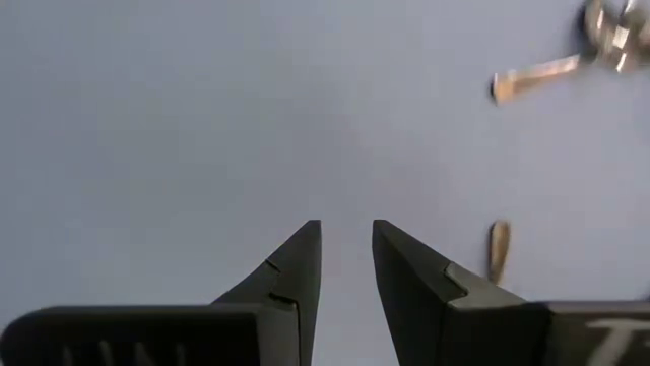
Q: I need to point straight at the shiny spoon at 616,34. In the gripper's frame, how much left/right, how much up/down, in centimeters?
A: Shift 23.4 cm right and 7.6 cm up.
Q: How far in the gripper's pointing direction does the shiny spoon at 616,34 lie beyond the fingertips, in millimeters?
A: 205 mm along the approach axis.
